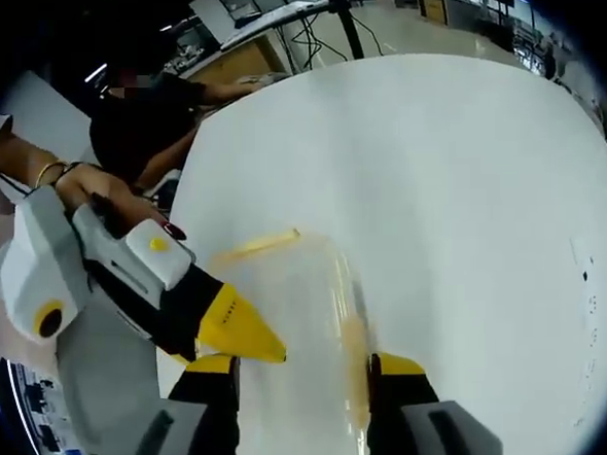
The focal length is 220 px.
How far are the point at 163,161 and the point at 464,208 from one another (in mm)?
831

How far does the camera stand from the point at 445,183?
18.6cm

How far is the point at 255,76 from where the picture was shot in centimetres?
80.5

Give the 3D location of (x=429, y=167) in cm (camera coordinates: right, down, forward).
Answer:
(13.5, -6.8, 20.0)

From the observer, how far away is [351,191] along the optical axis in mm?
218

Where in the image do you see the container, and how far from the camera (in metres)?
[291, 321], 0.184 metres

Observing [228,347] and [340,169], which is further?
[340,169]

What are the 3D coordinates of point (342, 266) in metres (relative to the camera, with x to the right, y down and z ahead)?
(0.035, 0.034, 0.190)

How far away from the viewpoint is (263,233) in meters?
0.23

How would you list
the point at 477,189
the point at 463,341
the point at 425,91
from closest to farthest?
the point at 463,341 < the point at 477,189 < the point at 425,91

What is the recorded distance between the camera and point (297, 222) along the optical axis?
8.83 inches

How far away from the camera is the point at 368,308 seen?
0.17 meters

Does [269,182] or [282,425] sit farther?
[269,182]

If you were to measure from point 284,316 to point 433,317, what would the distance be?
0.13m

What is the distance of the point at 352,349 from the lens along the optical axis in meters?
0.15

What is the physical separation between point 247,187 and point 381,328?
0.23 meters

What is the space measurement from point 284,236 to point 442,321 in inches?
6.77

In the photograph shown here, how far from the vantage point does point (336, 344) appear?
16.2cm
